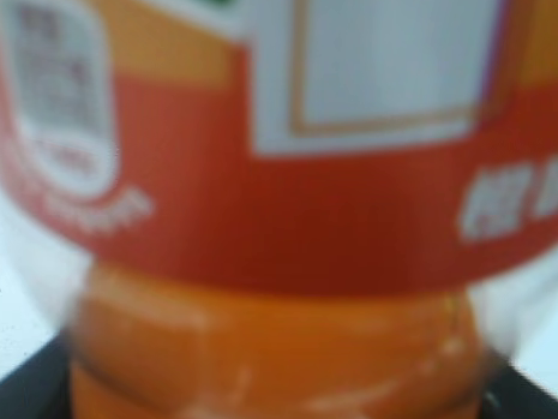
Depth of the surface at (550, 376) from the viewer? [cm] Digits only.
17.0
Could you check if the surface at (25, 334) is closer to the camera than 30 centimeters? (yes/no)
yes
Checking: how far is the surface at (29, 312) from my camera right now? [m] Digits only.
0.171
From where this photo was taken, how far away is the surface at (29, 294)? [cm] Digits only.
17.7
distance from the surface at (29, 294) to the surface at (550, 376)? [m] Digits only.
0.151
